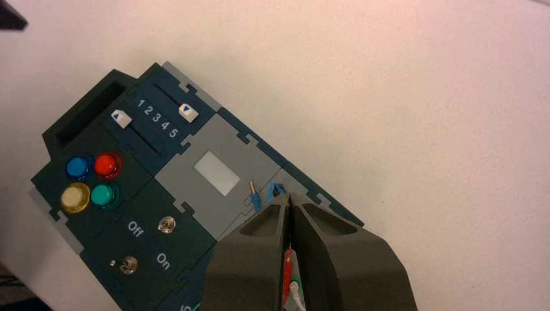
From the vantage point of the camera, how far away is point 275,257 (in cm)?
7.4

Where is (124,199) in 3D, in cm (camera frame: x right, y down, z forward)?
(-15.6, 4.5, 29.3)

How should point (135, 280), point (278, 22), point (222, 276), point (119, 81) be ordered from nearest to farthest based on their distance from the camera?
point (222, 276) → point (135, 280) → point (119, 81) → point (278, 22)

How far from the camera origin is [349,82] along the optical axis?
40.2 centimetres

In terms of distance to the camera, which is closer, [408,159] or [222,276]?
[222,276]

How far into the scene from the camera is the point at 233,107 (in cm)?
40.9

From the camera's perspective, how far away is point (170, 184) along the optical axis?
0.293 meters

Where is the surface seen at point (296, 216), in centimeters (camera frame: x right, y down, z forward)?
(1.1, 2.5, 11.5)

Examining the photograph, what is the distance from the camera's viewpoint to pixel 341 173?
14.45 inches

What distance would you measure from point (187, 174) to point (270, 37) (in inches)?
10.51

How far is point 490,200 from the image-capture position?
34.0cm

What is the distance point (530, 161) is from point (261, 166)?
0.345 m

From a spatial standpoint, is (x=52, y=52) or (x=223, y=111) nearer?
(x=223, y=111)

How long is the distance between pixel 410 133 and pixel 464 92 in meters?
0.099

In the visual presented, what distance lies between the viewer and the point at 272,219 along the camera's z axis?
10.3cm

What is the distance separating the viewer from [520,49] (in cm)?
39.1

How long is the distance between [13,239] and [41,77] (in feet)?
0.864

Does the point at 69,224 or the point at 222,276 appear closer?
the point at 222,276

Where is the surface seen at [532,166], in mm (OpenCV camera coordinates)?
(331, 12, 346)

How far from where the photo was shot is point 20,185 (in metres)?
0.407

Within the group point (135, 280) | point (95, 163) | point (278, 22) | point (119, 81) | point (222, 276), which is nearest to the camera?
point (222, 276)

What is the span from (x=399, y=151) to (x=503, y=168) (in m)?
0.128

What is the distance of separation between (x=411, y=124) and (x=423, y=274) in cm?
19.2
